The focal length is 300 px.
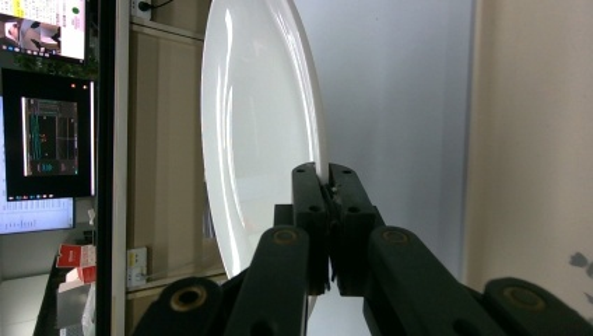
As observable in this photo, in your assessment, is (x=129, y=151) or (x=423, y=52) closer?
(x=423, y=52)

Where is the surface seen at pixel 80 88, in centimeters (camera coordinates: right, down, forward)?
(-105.5, -38.7, 146.9)

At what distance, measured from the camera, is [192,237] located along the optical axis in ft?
4.861

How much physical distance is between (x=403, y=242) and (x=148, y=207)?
146.3 centimetres

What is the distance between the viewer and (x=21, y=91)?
4.432 feet

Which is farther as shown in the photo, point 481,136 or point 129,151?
point 129,151

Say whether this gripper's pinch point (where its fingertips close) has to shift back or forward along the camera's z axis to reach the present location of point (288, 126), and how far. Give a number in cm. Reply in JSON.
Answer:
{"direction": "forward", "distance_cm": 6.6}

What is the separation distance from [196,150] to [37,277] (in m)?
3.634

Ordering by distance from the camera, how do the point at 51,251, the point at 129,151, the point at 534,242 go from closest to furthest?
1. the point at 534,242
2. the point at 129,151
3. the point at 51,251

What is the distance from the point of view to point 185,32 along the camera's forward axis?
1380mm

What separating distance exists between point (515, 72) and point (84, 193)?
1842 mm

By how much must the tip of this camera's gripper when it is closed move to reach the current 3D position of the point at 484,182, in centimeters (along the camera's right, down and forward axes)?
(9.0, 0.0, 4.6)

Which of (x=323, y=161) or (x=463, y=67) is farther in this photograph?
(x=463, y=67)

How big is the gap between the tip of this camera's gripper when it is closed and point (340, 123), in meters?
0.148

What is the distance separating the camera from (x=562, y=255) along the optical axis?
136 mm

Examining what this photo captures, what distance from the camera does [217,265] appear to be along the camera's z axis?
1.570m

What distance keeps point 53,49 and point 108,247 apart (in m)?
1.090

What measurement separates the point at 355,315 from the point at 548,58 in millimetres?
206

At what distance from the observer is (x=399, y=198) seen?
207mm

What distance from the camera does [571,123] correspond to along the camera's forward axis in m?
0.133

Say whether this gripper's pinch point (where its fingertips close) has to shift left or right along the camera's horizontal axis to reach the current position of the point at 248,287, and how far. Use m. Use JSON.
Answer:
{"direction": "left", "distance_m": 0.019}

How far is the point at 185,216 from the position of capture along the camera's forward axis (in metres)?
1.458

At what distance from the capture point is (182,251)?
145.6 cm

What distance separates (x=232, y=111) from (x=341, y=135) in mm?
89

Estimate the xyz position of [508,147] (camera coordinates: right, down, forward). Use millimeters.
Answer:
(107, -10, 153)

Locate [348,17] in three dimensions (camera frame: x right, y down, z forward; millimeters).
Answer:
(42, -122, 246)

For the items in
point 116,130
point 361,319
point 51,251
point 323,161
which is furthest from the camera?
point 51,251
